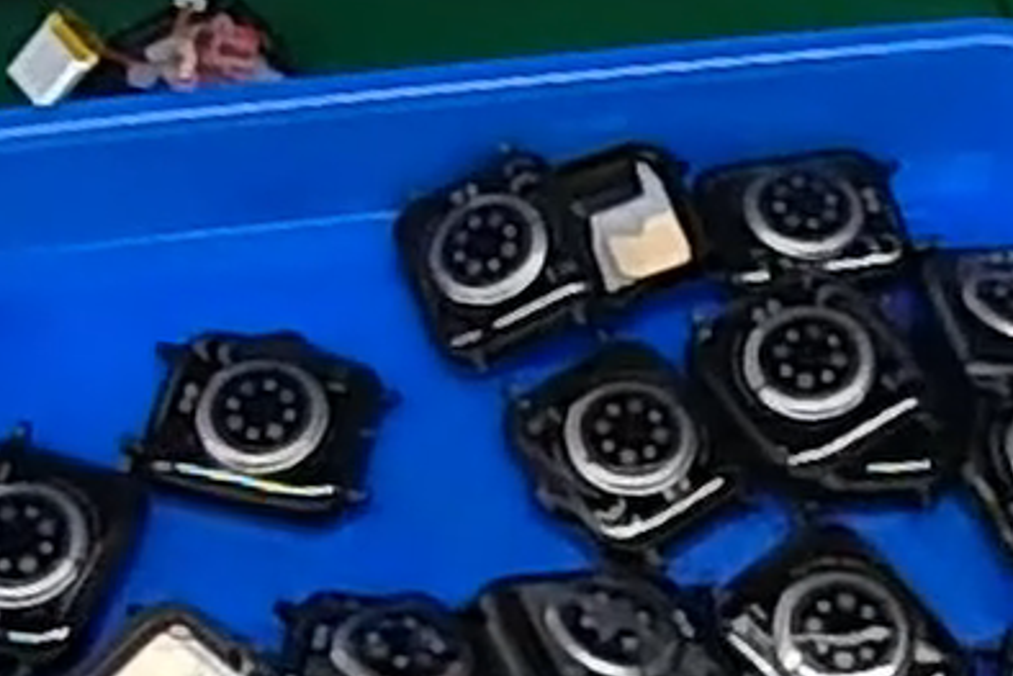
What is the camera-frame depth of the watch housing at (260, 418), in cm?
37.4
